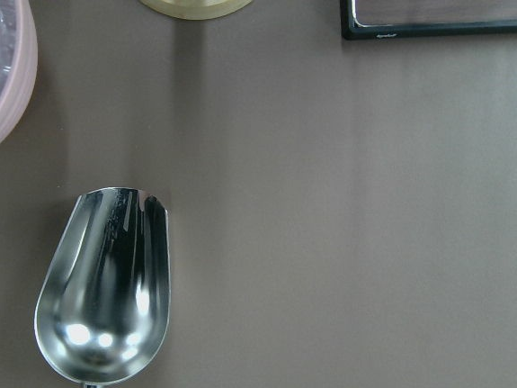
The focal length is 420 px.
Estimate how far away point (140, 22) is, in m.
0.342
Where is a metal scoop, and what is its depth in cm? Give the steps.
Position in the image: (103, 288)
Edges: (79, 382), (144, 194)
Size in pixels = √((144 - 79)² + (382 - 194)²) = 199 px
Real size ≈ 14.8 cm
Distance = focal length × real size / size in pixels = 420 × 14.8 / 199 = 31.2 cm
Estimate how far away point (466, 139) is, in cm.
35.5
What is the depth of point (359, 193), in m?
0.353
